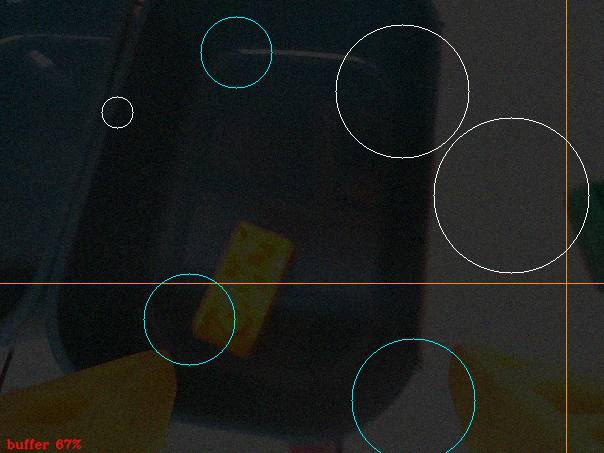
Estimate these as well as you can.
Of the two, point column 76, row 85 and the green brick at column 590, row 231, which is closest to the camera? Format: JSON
{"value": "green brick at column 590, row 231"}
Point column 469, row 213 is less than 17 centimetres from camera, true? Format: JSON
{"value": false}
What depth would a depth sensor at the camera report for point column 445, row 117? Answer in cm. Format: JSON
{"value_cm": 23.4}
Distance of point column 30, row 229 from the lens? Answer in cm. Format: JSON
{"value_cm": 23.8}
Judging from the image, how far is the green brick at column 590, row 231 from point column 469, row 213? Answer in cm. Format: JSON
{"value_cm": 6.3}
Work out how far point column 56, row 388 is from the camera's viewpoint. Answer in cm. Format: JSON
{"value_cm": 7.1}
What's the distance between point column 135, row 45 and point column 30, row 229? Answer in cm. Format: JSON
{"value_cm": 13.7}
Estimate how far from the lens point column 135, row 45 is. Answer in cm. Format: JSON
{"value_cm": 19.7}
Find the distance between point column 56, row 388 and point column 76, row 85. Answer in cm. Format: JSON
{"value_cm": 26.6}
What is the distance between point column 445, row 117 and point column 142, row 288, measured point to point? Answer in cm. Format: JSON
{"value_cm": 21.2}
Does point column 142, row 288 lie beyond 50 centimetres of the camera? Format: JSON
{"value": false}
